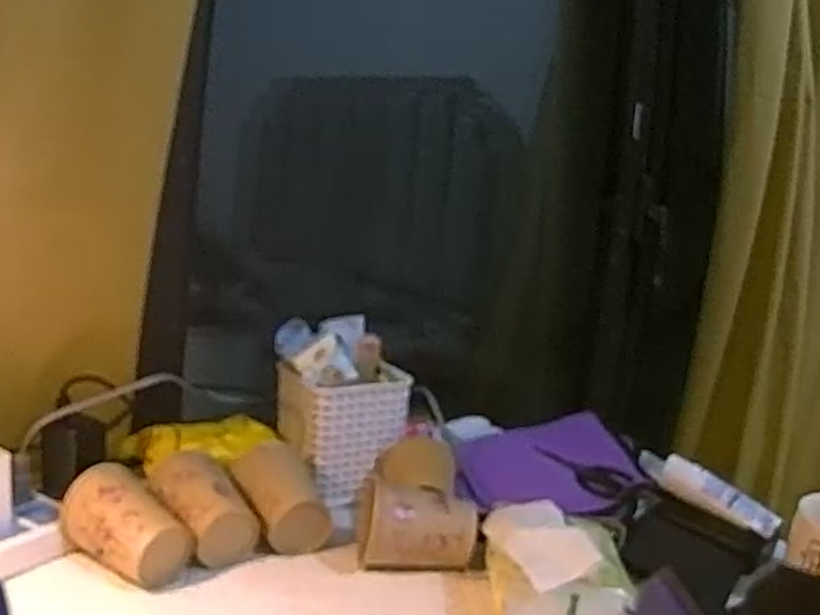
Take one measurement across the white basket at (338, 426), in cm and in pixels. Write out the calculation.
Actual size ≈ 10.9 cm
Edge pixels: (283, 436), (402, 434)
Apparent size = √((402 − 283)² + (436 − 434)²) = 119 px
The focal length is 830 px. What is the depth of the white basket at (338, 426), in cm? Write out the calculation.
Distance from the camera = focal length × actual size / apparent size = 830 × 10.9 / 119 = 76.0 cm
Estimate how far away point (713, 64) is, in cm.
118.8
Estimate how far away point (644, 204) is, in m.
1.228
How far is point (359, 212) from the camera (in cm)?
98.4
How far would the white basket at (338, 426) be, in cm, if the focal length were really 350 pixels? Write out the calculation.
Distance from the camera = focal length × actual size / apparent size = 350 × 10.9 / 119 = 32.1 cm
